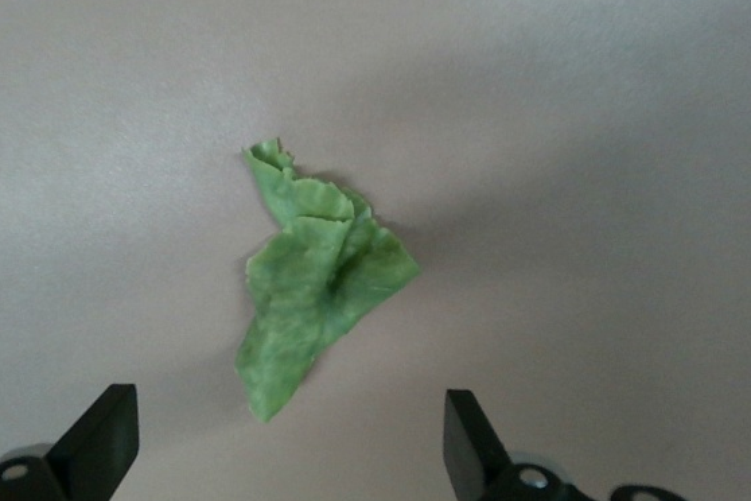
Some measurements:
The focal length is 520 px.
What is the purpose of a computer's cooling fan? It moves air through the computer to carry heat away from its components.
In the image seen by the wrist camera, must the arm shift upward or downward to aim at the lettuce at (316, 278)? Up
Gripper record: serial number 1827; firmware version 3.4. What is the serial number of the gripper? 1827
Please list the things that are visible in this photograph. A crumpled green leaf-like piece, two black gripper fingers and a plain flat surface are visible.
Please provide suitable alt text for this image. A folded green leafy piece lies on a plain surface in front of two dark gripper fingers.
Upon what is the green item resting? It is resting on a plain, greyish-beige surface.
